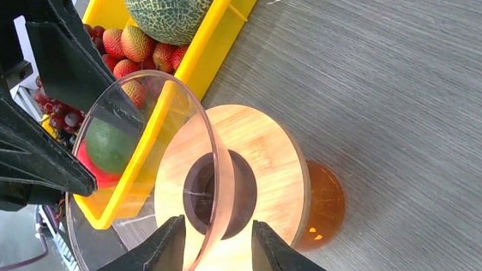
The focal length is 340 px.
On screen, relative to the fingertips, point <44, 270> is lower.
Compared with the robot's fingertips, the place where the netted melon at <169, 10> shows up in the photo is higher.
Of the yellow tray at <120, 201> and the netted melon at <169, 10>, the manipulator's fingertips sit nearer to the yellow tray.
